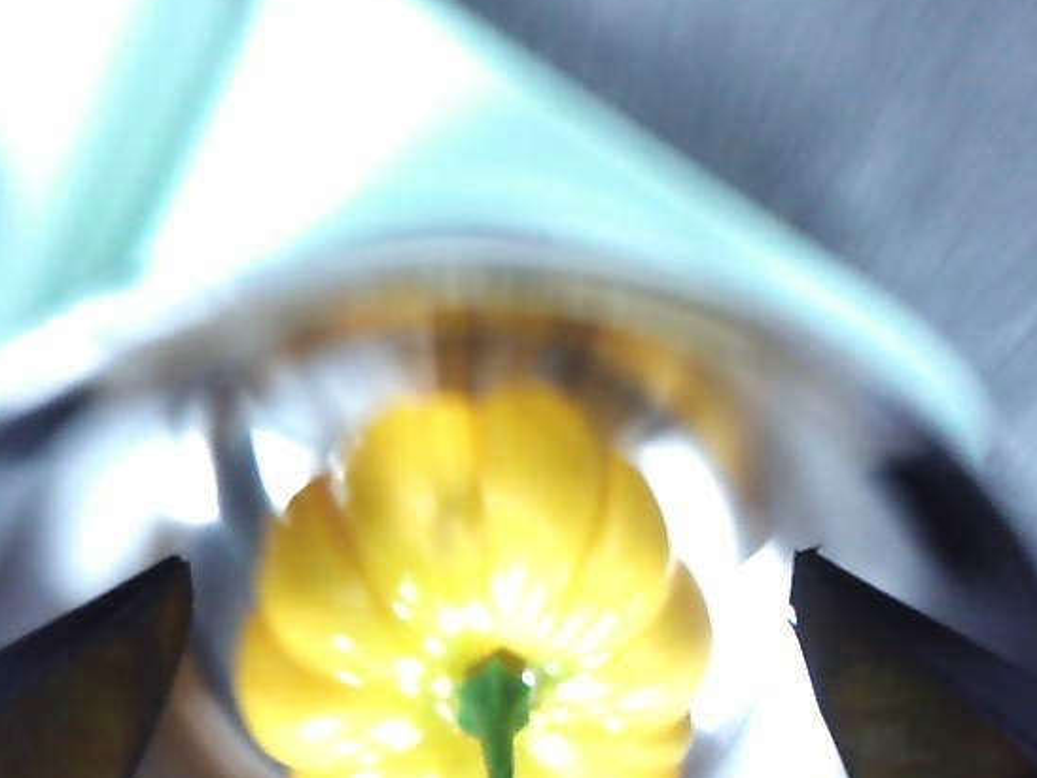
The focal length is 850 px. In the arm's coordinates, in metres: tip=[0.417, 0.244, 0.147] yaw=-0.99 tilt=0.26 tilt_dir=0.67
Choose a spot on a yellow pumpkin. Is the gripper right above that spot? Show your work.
Yellow pumpkin: pixel (481, 633)
Going straight down, the gripper lands at: (499, 564)
Offset right in the image ≈ -0.002 m
Offset up in the image ≈ -0.011 m
Image right, in the arm's axes = (cos(yaw), sin(yaw)) = (cos(-0.99), sin(-0.99)) = (0.549, -0.836)
Image up, in the arm's axes = (-sin(yaw), cos(yaw)) = (0.836, 0.549)
Move = offset right × image right + offset up × image up = -0.002 × (0.549, -0.836) + (-0.011) × (0.836, 0.549) = (-0.010, -0.004) m
Target = tip + move = (0.417, 0.244) + (-0.010, -0.004) = (0.407, 0.240) m
Distance to move = √((-0.010)² + (-0.004)²) = 0.011 m
Lined up (within 0.02 m)? 0.011 < 0.02, so yes
